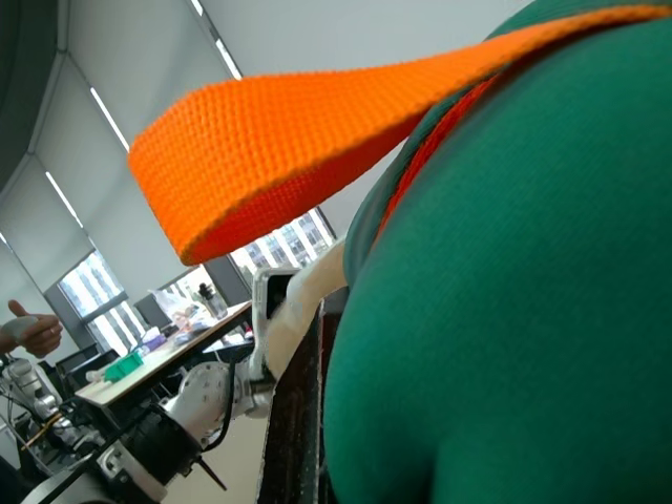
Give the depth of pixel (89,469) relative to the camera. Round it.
34 centimetres

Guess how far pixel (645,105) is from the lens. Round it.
6 centimetres

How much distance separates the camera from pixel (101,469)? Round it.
34 centimetres

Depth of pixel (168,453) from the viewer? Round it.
36 centimetres

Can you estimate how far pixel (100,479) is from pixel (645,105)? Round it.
42 centimetres

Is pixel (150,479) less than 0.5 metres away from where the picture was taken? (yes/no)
yes

